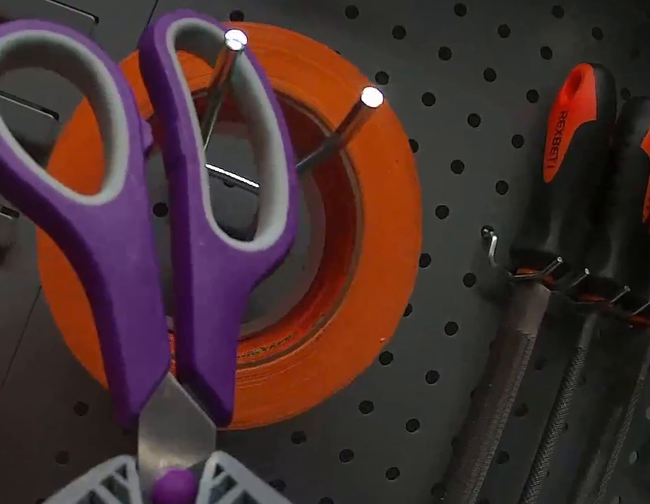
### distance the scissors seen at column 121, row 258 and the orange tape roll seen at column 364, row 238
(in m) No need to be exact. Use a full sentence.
distance from the scissors seen at column 121, row 258 to the orange tape roll seen at column 364, row 238 is roughly 0.09 metres

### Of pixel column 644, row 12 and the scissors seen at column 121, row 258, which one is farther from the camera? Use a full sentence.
Looking at the scissors seen at column 121, row 258 and pixel column 644, row 12, the one further back is pixel column 644, row 12.

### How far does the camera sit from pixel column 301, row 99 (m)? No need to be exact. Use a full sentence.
Measured from the camera, pixel column 301, row 99 is 0.18 metres away.

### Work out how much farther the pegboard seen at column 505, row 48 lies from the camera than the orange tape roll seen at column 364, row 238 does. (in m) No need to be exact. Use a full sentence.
The depth of the pegboard seen at column 505, row 48 minus the depth of the orange tape roll seen at column 364, row 238 comes out to 0.15 metres.

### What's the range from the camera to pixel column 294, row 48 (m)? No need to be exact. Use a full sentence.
The z-distance from the camera to pixel column 294, row 48 is 0.18 metres.

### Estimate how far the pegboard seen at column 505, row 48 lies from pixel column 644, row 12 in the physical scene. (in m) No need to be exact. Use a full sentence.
Pixel column 644, row 12 and the pegboard seen at column 505, row 48 are 0.10 metres apart.

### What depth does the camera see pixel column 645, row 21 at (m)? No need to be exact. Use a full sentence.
Pixel column 645, row 21 is at a depth of 0.36 metres.

